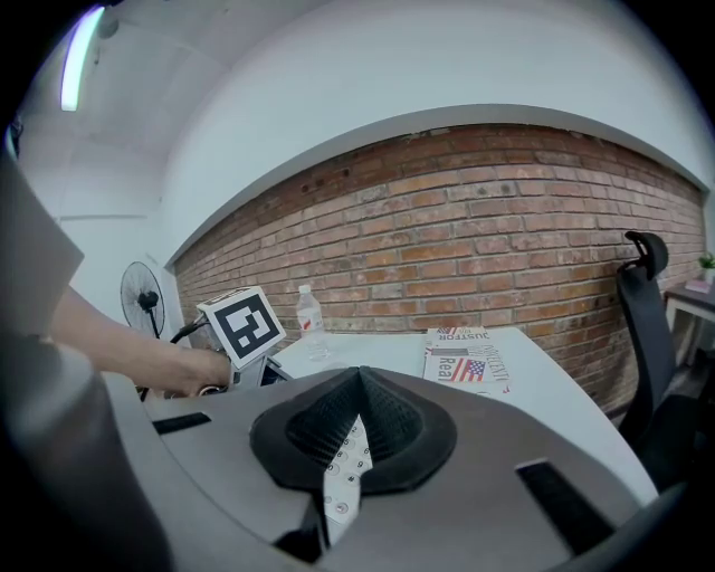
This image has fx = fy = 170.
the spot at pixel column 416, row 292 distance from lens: 21.8 inches
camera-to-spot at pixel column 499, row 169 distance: 15.4 inches
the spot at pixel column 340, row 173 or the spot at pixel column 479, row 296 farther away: The spot at pixel column 340, row 173
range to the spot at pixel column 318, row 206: 25.2 inches
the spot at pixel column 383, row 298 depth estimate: 23.5 inches
